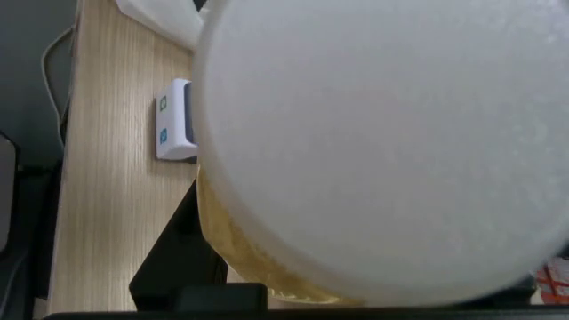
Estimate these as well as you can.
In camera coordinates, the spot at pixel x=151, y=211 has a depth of 0.34 metres.
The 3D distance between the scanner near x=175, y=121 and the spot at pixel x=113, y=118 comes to 0.08 metres.
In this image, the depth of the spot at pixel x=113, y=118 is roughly 0.34 metres.
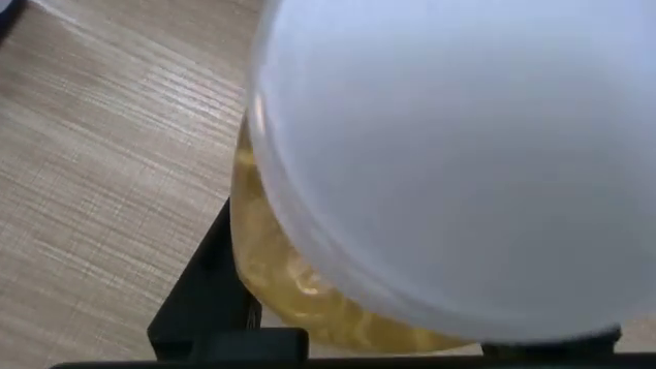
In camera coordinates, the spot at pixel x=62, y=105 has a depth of 0.20 metres.
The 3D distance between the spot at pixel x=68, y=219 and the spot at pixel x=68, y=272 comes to 0.03 metres.
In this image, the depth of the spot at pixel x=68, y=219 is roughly 0.18 metres.
